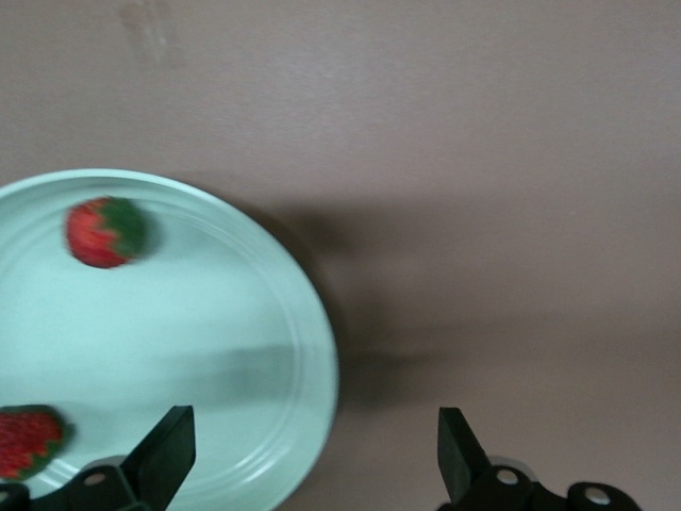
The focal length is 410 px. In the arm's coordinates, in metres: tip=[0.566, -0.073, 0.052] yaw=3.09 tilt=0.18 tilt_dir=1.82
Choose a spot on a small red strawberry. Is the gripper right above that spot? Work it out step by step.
Small red strawberry: at (104, 226)
Where the gripper would land: (318, 367)
Offset right in the picture ≈ -0.087 m
Offset up in the picture ≈ 0.074 m
Picture right, in the arm's axes = (cos(yaw), sin(yaw)) = (cos(3.09), sin(3.09)) = (-0.999, 0.052)
Picture up, in the arm's axes = (-sin(yaw), cos(yaw)) = (-0.052, -0.999)
Move = offset right * picture right + offset up * picture up = -0.087 * (-0.999, 0.052) + 0.074 * (-0.052, -0.999) = (0.083, -0.078) m
New position = tip + move = (0.566, -0.073) + (0.083, -0.078) = (0.649, -0.151) m
Length of the move = sqrt(0.083^2 + (-0.078)^2) = 0.114 m
Lined up (within 0.02 m)? 0.114 >= 0.02, so no
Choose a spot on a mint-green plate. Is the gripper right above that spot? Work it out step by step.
Mint-green plate: at (211, 324)
Where the gripper would land: (318, 367)
Offset right in the picture ≈ -0.054 m
Offset up in the picture ≈ 0.018 m
Picture right, in the arm's axes = (cos(yaw), sin(yaw)) = (cos(3.09), sin(3.09)) = (-0.999, 0.052)
Picture up, in the arm's axes = (-sin(yaw), cos(yaw)) = (-0.052, -0.999)
Move = offset right * picture right + offset up * picture up = -0.054 * (-0.999, 0.052) + 0.018 * (-0.052, -0.999) = (0.053, -0.021) m
New position = tip + move = (0.566, -0.073) + (0.053, -0.021) = (0.619, -0.094) m
Length of the move = sqrt(0.053^2 + (-0.021)^2) = 0.057 m
Lined up (within 0.02 m)? 0.057 >= 0.02, so no
